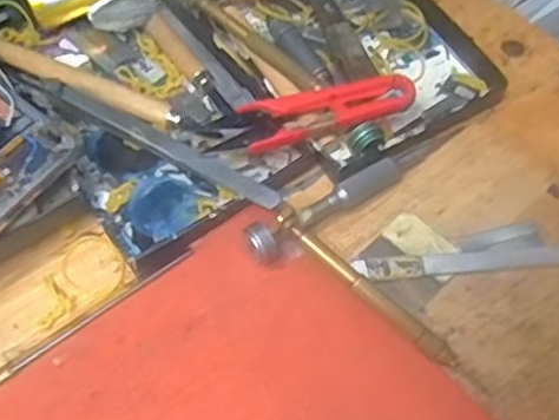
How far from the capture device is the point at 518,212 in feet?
1.07

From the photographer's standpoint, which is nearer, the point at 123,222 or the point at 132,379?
the point at 132,379

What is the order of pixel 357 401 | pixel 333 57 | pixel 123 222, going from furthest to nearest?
pixel 333 57, pixel 123 222, pixel 357 401

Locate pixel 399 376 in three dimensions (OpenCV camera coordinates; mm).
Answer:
(47, 66, 279)

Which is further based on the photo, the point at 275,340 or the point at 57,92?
the point at 57,92

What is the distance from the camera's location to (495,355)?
29.0cm

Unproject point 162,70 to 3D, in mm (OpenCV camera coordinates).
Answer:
(-59, -71, 355)

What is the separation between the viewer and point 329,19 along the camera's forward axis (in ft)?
1.20

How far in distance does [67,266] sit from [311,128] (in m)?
0.12

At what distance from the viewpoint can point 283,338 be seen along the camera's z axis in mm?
288

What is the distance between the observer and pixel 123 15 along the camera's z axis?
355 millimetres

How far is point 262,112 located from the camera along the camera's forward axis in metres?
0.33

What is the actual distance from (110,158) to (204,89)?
58 mm

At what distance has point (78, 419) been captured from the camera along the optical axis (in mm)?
273

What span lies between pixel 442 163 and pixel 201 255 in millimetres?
125

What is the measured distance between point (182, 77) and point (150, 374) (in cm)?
14.8

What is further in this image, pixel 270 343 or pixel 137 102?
pixel 137 102

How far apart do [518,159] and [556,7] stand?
24.5 cm

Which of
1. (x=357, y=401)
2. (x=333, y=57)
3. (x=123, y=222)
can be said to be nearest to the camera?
(x=357, y=401)

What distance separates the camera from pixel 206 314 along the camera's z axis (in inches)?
11.64

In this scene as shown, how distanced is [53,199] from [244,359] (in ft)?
0.36

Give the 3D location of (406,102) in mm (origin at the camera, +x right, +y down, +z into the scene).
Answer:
(59, -50, 326)

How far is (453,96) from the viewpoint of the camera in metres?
0.36
